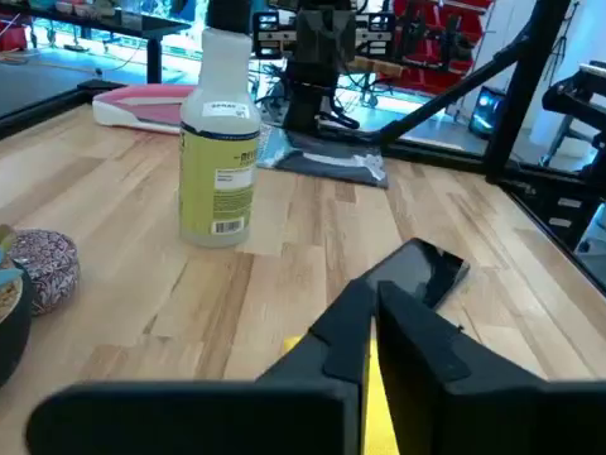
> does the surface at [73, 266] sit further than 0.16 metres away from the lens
Yes
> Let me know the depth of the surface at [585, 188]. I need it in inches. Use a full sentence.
Relative to the camera, the surface at [585, 188] sits at a depth of 28.8 inches.
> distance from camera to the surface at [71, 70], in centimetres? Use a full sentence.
The distance from the camera to the surface at [71, 70] is 375.7 centimetres.
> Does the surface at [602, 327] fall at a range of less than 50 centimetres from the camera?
Yes
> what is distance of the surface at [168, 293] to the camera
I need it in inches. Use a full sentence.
In this image, the depth of the surface at [168, 293] is roughly 13.5 inches.
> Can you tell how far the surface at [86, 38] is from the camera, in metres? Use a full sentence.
From the viewpoint of this photo, the surface at [86, 38] is 3.967 metres away.
